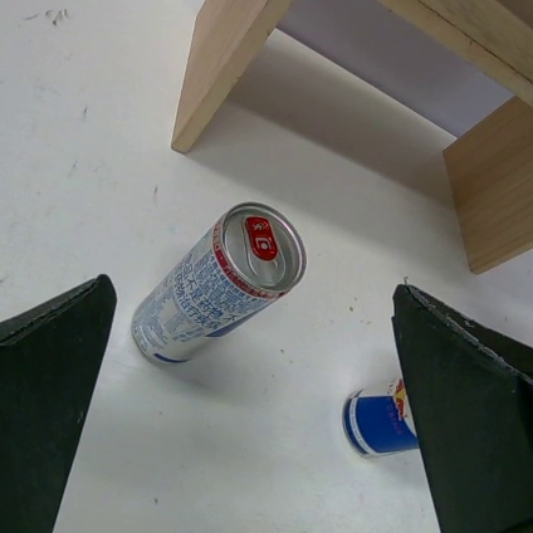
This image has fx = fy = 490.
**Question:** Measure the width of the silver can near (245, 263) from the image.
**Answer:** Maybe 4.7 centimetres.

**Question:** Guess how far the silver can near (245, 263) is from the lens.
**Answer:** 24.2 centimetres, roughly.

